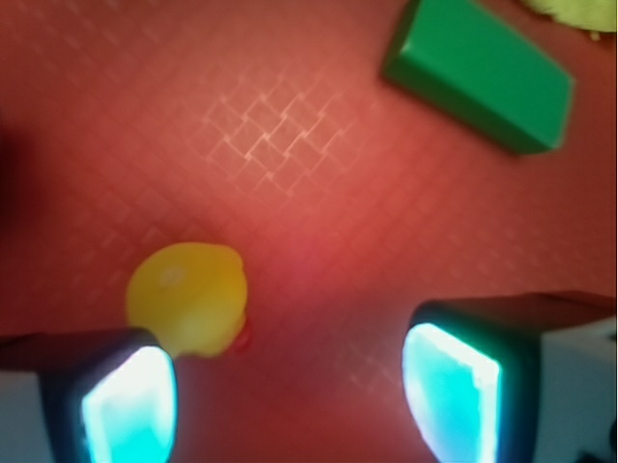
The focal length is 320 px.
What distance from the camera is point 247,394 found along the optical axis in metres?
0.101

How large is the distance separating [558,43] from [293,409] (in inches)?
6.68

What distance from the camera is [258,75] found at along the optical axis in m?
0.094

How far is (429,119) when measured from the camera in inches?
4.06

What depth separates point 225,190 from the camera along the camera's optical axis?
95 mm

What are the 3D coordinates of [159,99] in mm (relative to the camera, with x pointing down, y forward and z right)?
(-40, 90, -39)

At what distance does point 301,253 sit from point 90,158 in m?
0.068

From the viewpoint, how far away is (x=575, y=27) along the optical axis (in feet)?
0.368

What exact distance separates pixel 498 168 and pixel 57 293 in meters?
0.149

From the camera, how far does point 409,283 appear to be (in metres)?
0.106

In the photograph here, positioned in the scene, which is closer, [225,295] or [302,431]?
[225,295]

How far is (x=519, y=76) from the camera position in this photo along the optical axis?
92mm

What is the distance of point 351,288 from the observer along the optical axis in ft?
0.339

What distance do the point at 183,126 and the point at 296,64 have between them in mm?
39

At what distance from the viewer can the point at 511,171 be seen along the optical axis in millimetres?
109

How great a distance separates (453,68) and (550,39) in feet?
0.210

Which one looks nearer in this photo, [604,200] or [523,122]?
[523,122]

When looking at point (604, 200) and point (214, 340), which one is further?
point (604, 200)

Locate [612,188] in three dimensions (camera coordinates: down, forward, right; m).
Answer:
(-0.020, 0.120, 0.135)

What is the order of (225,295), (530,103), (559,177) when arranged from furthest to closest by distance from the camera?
(559,177), (530,103), (225,295)

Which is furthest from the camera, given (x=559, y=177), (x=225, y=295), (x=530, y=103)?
(x=559, y=177)

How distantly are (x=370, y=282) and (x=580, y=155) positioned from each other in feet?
0.331

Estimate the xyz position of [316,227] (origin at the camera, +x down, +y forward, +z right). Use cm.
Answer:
(-0.3, 10.0, 0.7)
